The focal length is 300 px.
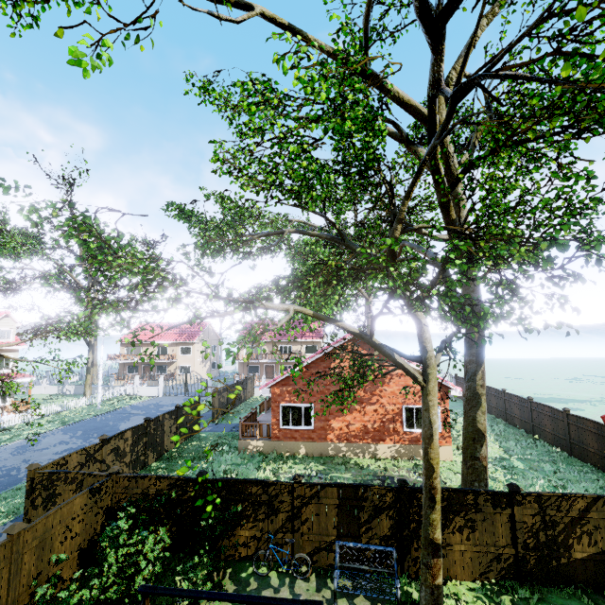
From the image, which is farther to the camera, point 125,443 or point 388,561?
point 125,443

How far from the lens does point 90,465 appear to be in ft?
41.2

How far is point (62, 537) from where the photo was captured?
26.3ft

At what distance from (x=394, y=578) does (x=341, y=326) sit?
6680 millimetres

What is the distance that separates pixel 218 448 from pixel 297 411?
18.3 feet

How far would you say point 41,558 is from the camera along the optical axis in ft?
24.3

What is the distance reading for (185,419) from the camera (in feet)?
66.5

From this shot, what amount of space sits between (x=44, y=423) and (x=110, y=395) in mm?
10211

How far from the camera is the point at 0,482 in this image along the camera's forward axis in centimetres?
1502

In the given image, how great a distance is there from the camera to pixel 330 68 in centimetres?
676

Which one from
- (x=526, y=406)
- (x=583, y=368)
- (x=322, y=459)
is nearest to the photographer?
(x=322, y=459)

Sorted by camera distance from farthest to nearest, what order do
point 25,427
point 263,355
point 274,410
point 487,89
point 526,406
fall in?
1. point 263,355
2. point 25,427
3. point 526,406
4. point 274,410
5. point 487,89

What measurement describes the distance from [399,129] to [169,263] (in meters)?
11.4

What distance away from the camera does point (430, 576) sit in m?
6.94

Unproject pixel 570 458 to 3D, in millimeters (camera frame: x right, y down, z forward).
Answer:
(14230, 8307, 16062)

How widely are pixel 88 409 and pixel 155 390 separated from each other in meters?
8.36

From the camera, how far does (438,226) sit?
17.4 feet

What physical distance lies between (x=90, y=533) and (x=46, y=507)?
2513mm

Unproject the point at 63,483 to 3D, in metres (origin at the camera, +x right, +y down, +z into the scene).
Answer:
(-7.92, 6.00, 10.03)

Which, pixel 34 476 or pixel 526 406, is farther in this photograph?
pixel 526 406

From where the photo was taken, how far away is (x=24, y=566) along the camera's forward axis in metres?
7.02

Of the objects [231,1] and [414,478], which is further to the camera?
[414,478]

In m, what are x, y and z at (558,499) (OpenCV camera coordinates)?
(6.98, 5.38, 8.26)
